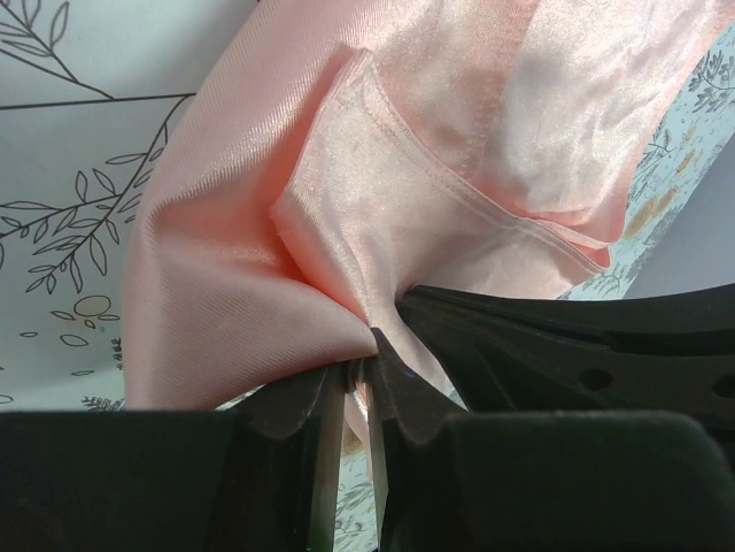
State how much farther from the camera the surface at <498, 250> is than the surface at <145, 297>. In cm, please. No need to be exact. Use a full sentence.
The surface at <498, 250> is more remote from the camera than the surface at <145, 297> by 12 centimeters.
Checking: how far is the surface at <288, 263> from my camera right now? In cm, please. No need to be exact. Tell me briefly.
The depth at the surface at <288, 263> is 13 centimeters.
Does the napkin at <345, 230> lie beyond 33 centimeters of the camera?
No
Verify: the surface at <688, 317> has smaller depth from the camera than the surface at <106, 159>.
No
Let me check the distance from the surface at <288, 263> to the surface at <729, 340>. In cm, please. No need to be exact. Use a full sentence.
Between the surface at <288, 263> and the surface at <729, 340>, the distance is 12 centimeters.
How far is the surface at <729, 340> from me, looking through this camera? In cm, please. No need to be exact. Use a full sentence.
From the viewpoint of this photo, the surface at <729, 340> is 12 centimeters away.
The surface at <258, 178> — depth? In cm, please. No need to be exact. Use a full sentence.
Judging by eye, the surface at <258, 178> is 11 centimeters from the camera.
